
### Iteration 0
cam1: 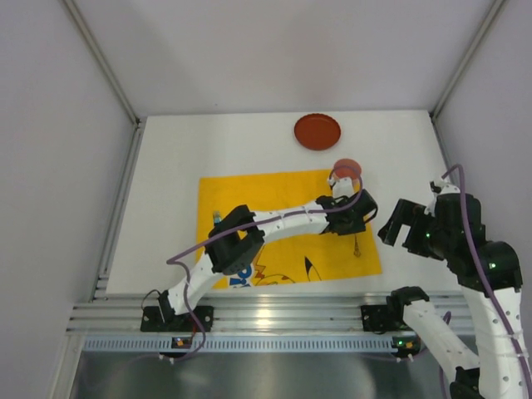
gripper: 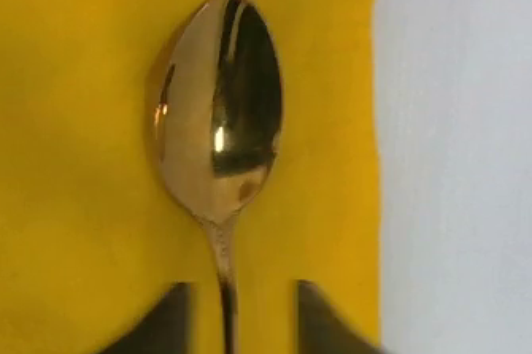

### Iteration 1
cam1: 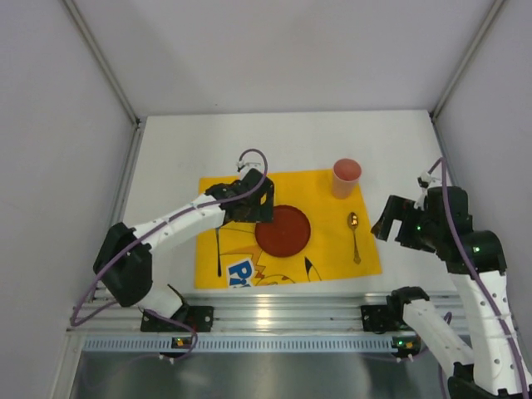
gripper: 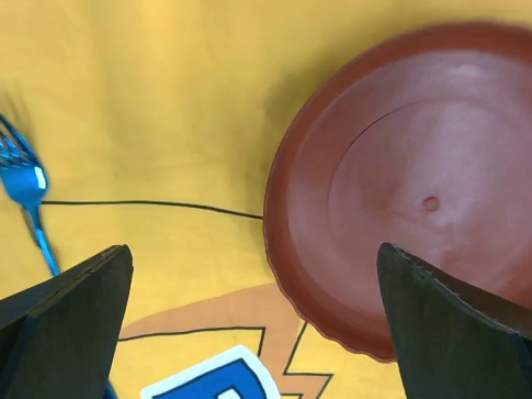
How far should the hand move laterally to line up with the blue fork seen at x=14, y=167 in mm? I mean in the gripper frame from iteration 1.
left 125

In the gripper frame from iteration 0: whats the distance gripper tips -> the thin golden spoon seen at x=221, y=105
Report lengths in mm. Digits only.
45

